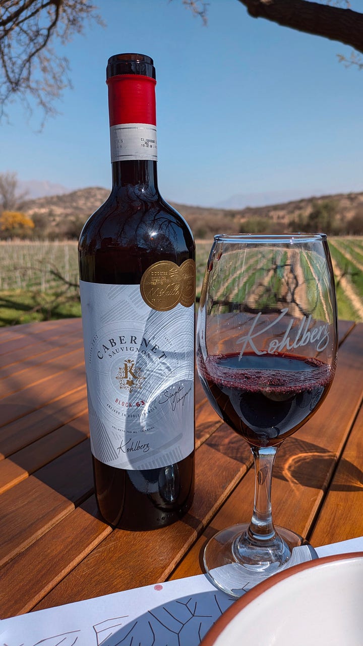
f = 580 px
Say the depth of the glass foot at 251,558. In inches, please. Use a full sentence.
The camera is separated from the glass foot at 251,558 by 14.1 inches.

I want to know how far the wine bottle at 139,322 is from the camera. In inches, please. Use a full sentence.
The picture puts the wine bottle at 139,322 at a depth of 13.8 inches.

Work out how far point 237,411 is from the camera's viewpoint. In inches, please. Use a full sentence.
The distance from the camera to point 237,411 comes out to 13.4 inches.

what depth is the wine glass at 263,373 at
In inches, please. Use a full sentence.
The picture puts the wine glass at 263,373 at a depth of 13.2 inches.

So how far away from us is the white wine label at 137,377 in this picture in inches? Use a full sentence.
Judging by eye, the white wine label at 137,377 is 14.0 inches from the camera.

